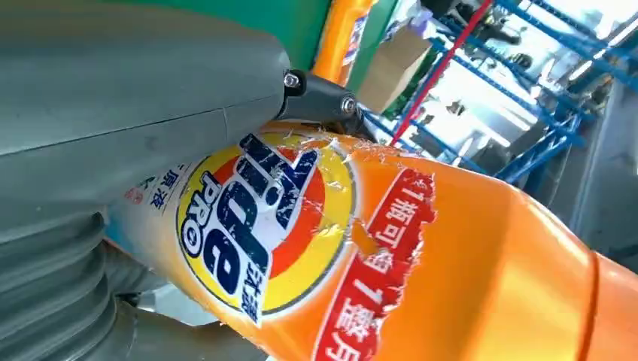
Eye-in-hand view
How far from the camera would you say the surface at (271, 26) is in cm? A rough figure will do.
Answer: 44 cm.
